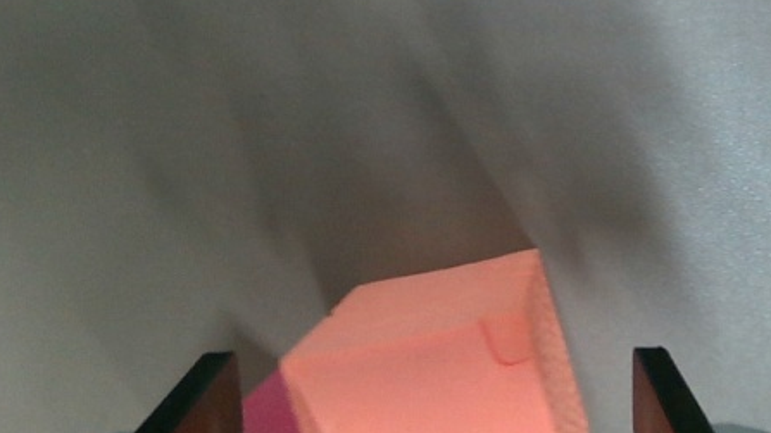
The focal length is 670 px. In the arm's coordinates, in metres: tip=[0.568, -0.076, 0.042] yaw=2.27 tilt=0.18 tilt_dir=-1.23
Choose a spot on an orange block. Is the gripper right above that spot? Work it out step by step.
Orange block: at (433, 387)
Going straight down, the gripper lands at: (438, 361)
Gap right in the image ≈ 0.001 m
Gap up in the image ≈ -0.001 m
Image right, in the arm's axes = (cos(yaw), sin(yaw)) = (cos(2.27), sin(2.27)) = (-0.644, 0.765)
Image up, in the arm's axes = (-sin(yaw), cos(yaw)) = (-0.765, -0.644)
Move = gap right × image right + gap up × image up = 0.001 × (-0.644, 0.765) + (-0.001) × (-0.765, -0.644) = (0.000, 0.001) m
New position = tip + move = (0.568, -0.076) + (0.000, 0.001) = (0.568, -0.075) m
Length of the move = √(0.000² + 0.001²) = 0.001 m
Lined up (within 0.02 m)? 0.001 < 0.02, so yes
